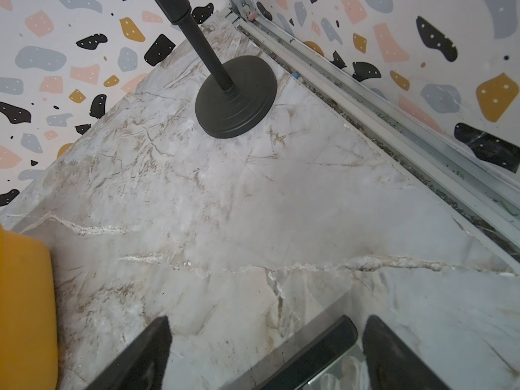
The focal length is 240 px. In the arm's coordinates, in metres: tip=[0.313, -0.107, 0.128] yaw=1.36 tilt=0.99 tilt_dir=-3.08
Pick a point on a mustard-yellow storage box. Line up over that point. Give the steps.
Mustard-yellow storage box: at (20, 360)
Spot straight below the gripper: (323, 328)
Offset right in the picture ~ -0.282 m
Offset up in the picture ~ -0.029 m
Picture right, in the arm's axes = (cos(yaw), sin(yaw)) = (cos(1.36), sin(1.36)) = (0.209, 0.978)
Picture up, in the arm's axes = (-sin(yaw), cos(yaw)) = (-0.978, 0.209)
Move = offset right * picture right + offset up * picture up = -0.282 * (0.209, 0.978) + (-0.029) * (-0.978, 0.209) = (-0.031, -0.282) m
Goal = tip + move = (0.313, -0.107) + (-0.031, -0.282) = (0.282, -0.389) m
Length of the move = sqrt((-0.031)**2 + (-0.282)**2) = 0.284 m
Lined up to begin with (within 0.02 m)? 0.284 >= 0.02, so no
